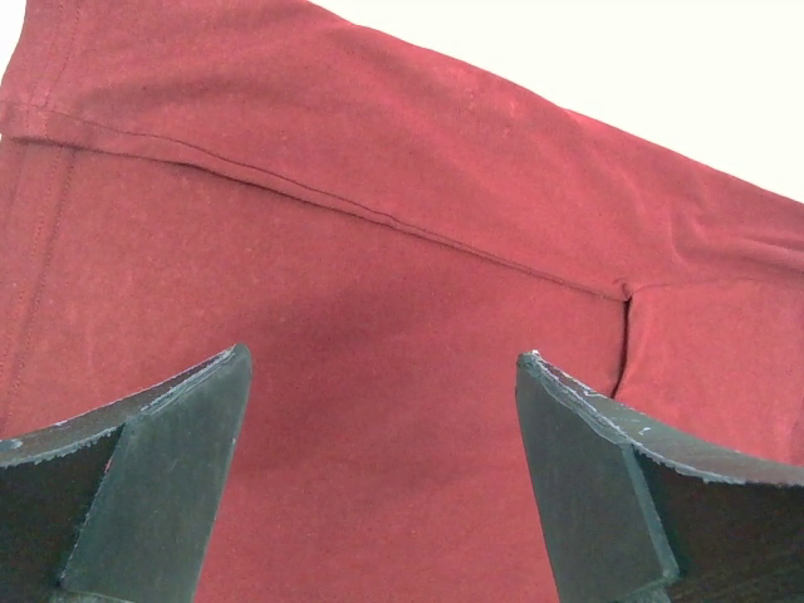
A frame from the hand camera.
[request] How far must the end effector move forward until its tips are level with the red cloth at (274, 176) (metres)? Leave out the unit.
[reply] 0.137
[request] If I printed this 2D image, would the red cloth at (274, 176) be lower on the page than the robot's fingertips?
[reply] no
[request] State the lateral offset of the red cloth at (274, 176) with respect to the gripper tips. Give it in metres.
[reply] 0.063 left
